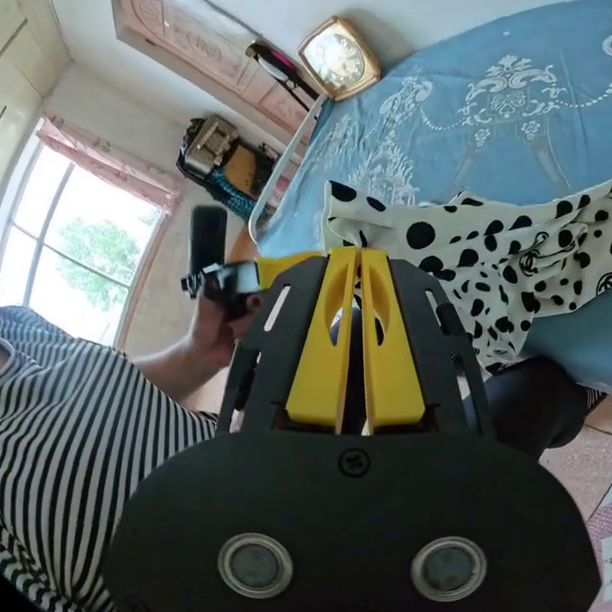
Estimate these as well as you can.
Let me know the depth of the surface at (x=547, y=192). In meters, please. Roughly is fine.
0.3 m
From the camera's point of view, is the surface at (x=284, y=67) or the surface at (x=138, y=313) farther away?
the surface at (x=138, y=313)
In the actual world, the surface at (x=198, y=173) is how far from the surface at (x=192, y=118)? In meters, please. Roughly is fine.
0.7 m
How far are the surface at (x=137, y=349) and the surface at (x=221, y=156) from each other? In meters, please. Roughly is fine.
3.3 m
